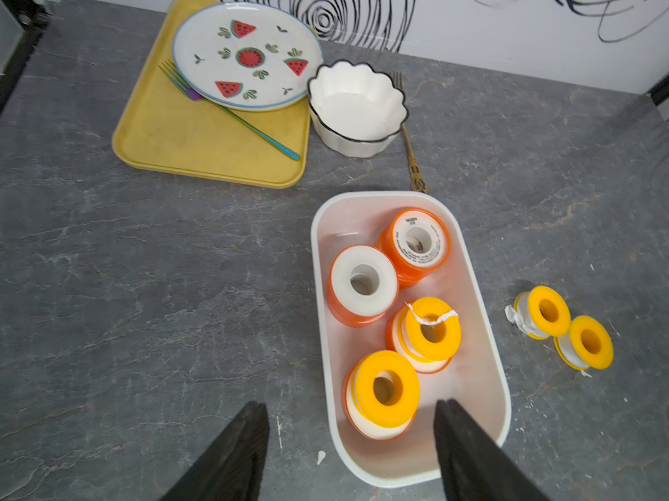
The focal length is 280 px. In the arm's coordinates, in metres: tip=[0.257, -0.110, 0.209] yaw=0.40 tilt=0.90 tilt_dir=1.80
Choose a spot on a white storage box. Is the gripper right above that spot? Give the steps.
White storage box: at (472, 360)
Spot straight below the gripper: (307, 394)
Gap right in the image ≈ 0.163 m
Gap up in the image ≈ 0.029 m
Image right, in the arm's axes = (cos(yaw), sin(yaw)) = (cos(0.40), sin(0.40)) = (0.921, 0.389)
Image up, in the arm's axes = (-sin(yaw), cos(yaw)) = (-0.389, 0.921)
Move = gap right × image right + gap up × image up = 0.163 × (0.921, 0.389) + 0.029 × (-0.389, 0.921) = (0.139, 0.090) m
Goal = tip + move = (0.257, -0.110) + (0.139, 0.090) = (0.396, -0.020) m
Distance to move = √(0.139² + 0.090²) = 0.166 m
Lined up (within 0.02 m)? 0.166 ≥ 0.02, so no
